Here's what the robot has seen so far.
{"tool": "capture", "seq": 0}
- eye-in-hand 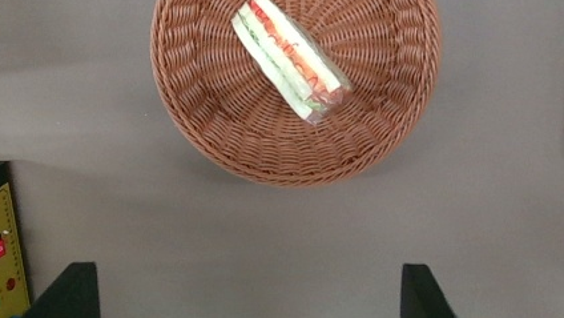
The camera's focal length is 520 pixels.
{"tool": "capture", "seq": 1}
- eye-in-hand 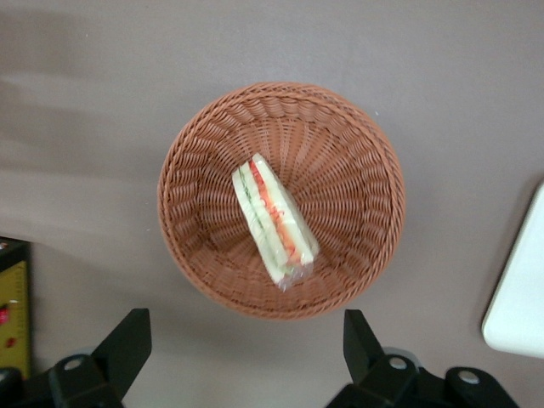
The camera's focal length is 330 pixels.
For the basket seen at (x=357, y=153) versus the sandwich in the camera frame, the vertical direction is up.
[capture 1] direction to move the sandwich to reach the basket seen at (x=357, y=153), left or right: right
